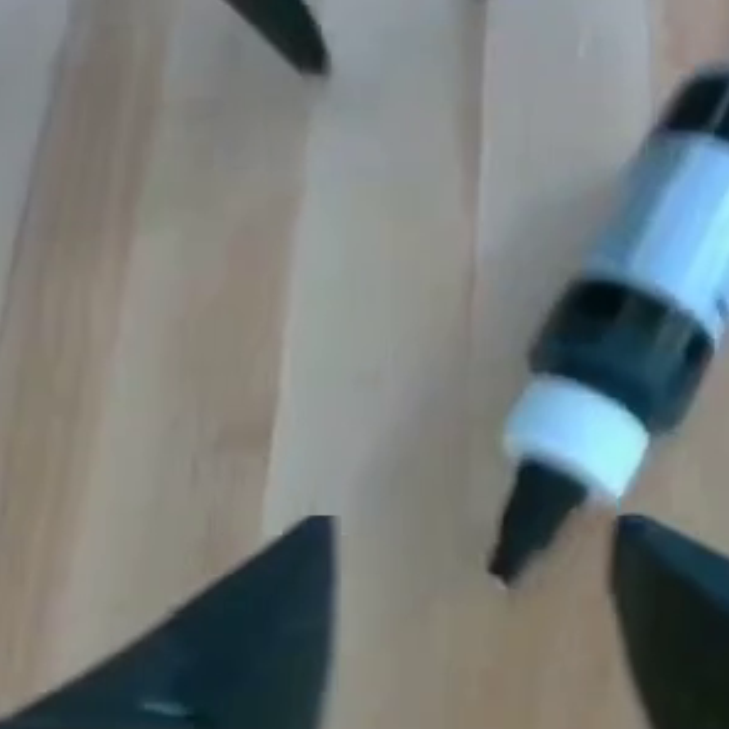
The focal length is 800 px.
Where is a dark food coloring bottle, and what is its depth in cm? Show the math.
Location: (641, 320)
Endpoints: (568, 290), (707, 364)
Apparent size = √((707 - 568)² + (364 - 290)²) = 157 px
Physical size ≈ 3.1 cm
Depth = focal length × physical size / apparent size = 800 × 3.1 / 157 = 15.8 cm
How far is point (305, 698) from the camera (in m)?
0.081
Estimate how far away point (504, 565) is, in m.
0.168
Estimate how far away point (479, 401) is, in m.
0.188
